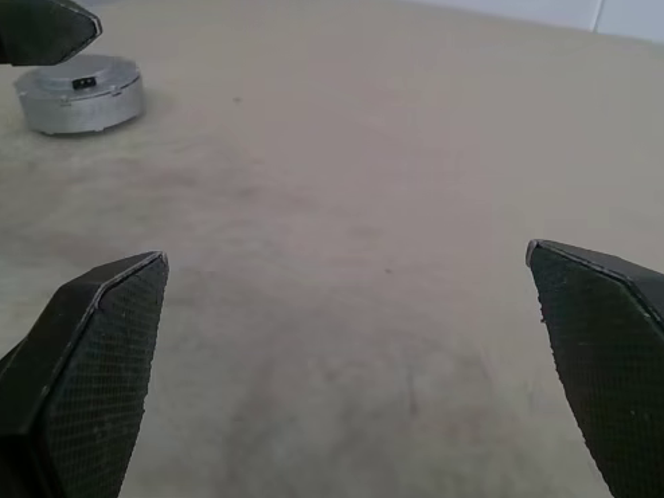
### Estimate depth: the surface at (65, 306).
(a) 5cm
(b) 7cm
b

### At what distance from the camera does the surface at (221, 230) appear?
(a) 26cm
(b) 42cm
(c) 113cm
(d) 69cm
a

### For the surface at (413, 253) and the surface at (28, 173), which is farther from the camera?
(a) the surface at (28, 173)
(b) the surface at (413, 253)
a

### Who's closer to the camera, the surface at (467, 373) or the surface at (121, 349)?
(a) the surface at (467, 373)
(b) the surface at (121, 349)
b

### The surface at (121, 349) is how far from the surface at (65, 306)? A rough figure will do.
1cm

